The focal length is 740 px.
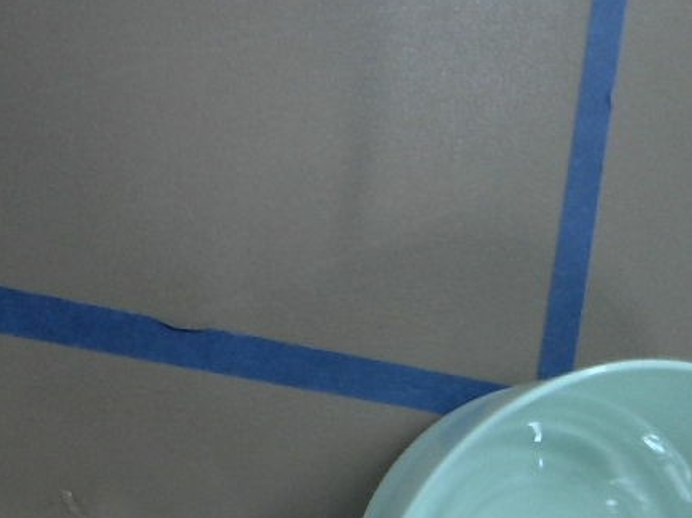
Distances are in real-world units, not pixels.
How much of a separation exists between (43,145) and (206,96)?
38mm

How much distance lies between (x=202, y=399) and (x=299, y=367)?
0.078 feet

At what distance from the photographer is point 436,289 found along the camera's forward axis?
18.4 centimetres

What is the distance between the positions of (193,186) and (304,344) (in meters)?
0.045

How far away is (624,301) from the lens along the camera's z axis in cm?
19.8

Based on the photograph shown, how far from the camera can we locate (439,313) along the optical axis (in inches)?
7.23

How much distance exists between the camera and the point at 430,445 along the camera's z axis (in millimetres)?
177

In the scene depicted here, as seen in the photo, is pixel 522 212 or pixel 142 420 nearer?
pixel 142 420

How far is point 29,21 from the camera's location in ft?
0.530

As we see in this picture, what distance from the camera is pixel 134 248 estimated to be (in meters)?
0.166

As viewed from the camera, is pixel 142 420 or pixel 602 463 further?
pixel 602 463

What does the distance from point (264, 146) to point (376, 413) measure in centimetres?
7.0

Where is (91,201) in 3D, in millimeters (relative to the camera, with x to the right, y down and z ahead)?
(-58, -13, 164)

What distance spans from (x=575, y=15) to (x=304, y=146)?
81 millimetres

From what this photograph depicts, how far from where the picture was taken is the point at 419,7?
18.5 cm

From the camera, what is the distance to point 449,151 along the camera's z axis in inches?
7.31

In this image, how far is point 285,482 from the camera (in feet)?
0.573

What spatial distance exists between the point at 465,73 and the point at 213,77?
2.49 inches

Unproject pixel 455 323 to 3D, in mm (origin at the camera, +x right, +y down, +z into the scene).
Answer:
(27, 16, 185)

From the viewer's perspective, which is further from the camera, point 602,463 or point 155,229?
point 602,463

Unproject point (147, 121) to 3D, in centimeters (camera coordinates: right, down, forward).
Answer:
(-4.6, -3.2, 16.7)
